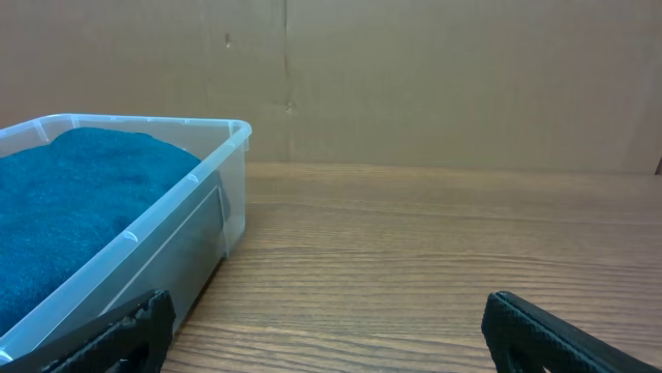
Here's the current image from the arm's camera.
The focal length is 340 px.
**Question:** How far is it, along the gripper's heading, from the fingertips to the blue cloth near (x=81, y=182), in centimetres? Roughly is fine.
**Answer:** About 20cm.

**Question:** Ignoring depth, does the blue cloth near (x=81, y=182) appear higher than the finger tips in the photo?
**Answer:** Yes.

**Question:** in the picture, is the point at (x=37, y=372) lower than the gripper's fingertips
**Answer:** Yes.

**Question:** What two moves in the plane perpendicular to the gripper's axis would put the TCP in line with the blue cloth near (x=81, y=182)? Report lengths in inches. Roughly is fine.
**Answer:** Left by 9in, down by 2in.

